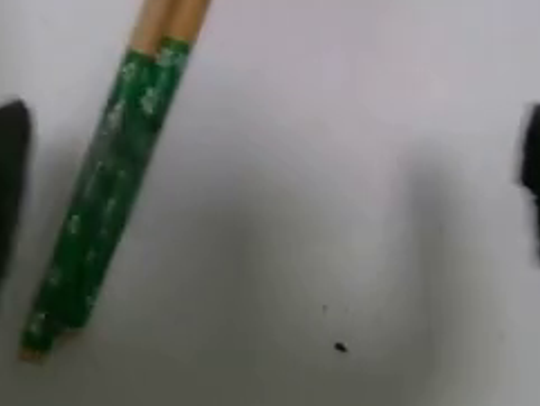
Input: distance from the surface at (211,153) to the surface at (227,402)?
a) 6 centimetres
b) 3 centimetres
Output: a
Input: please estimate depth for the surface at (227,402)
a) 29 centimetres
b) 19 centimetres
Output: b
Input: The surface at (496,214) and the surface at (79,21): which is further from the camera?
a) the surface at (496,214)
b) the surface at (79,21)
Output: a
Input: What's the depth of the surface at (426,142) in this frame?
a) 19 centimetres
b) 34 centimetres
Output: a
